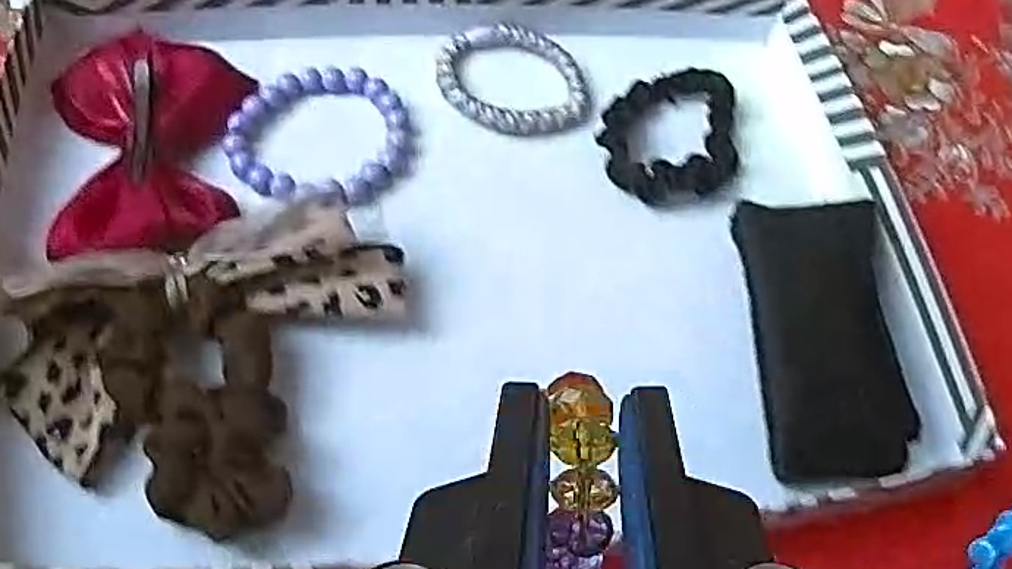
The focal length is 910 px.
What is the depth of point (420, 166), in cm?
33.3
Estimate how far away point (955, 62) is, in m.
0.446
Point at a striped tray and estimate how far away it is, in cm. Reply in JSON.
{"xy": [534, 270], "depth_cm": 31.7}
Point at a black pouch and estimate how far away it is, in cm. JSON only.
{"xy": [836, 396], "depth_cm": 27.8}
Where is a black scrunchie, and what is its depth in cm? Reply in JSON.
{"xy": [657, 185], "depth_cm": 33.9}
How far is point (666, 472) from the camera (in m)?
0.098
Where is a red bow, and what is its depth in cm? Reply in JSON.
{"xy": [151, 98], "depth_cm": 30.1}
